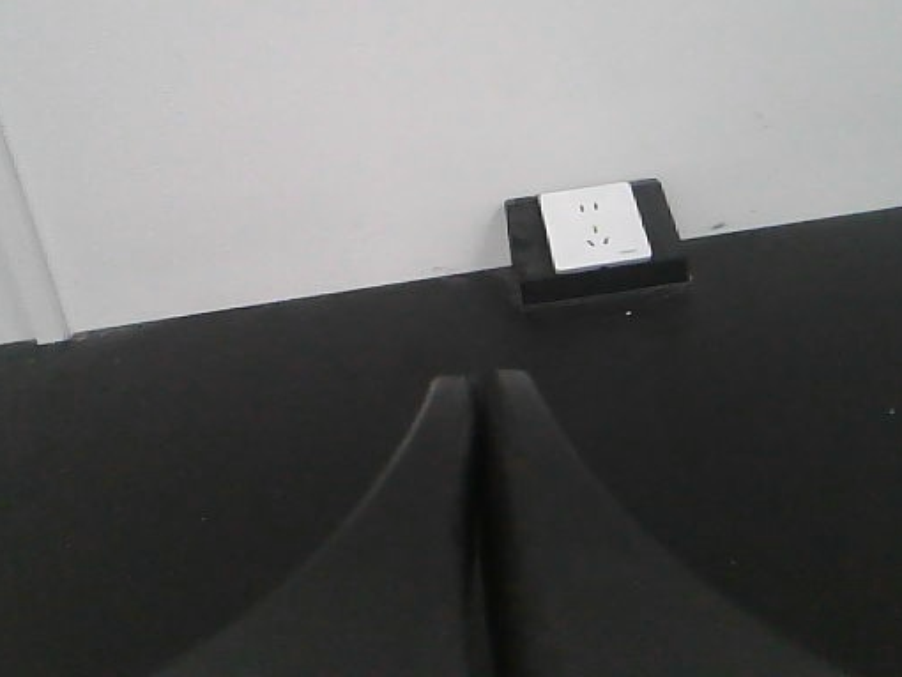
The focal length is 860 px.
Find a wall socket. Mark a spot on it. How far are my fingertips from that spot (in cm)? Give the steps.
Where the fingertips would meet: at (487, 427), depth ≈ 12.0 cm
Wall socket: at (595, 227), depth ≈ 76.8 cm
Ahead = object depth - fingertip depth = 76.8 - 12.0 = 64.8 cm
Right of the fingertips ≈ 9.7 cm
Down from the fingertips ≈ -1.6 cm
Distance = √(ahead² + right² + down²) = √(64.8² + 9.7² + (-1.6)²) = 65.5 cm
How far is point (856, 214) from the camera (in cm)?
84.0
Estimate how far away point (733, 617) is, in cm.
6.5
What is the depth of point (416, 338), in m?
0.712
